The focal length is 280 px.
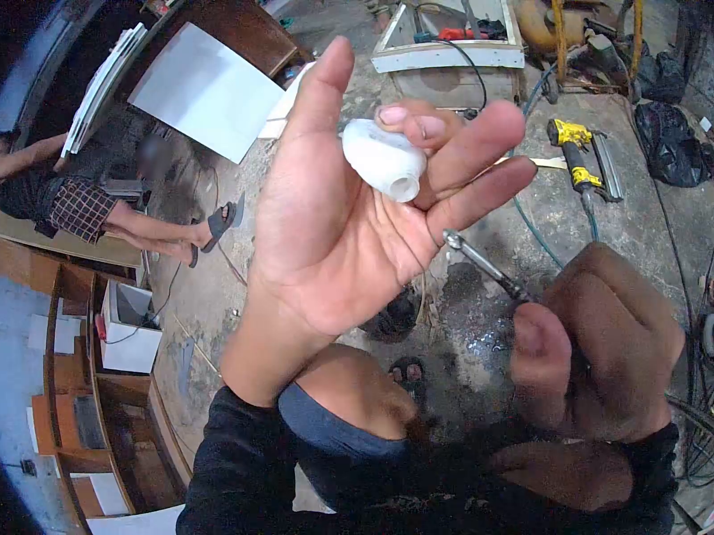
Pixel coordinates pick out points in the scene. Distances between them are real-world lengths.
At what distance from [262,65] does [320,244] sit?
1475 mm

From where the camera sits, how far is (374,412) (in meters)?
0.24

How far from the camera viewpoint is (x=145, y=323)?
147.7cm

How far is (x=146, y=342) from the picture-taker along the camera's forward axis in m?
1.22

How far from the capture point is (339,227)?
0.390 feet

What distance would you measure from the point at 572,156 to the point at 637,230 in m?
0.25

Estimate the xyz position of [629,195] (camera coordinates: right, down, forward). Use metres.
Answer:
(0.649, -0.185, 0.393)

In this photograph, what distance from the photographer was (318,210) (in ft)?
0.34

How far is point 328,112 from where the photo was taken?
0.10m

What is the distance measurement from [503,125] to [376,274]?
2.436ft

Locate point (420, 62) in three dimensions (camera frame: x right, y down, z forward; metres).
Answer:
(0.143, -0.510, 0.526)

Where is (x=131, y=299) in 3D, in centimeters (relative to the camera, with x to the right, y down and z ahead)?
(-177.0, 23.1, 158.3)

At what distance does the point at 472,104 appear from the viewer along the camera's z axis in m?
0.61

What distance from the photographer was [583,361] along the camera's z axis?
9.5cm

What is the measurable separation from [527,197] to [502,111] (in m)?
0.28

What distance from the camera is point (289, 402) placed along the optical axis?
0.24 metres
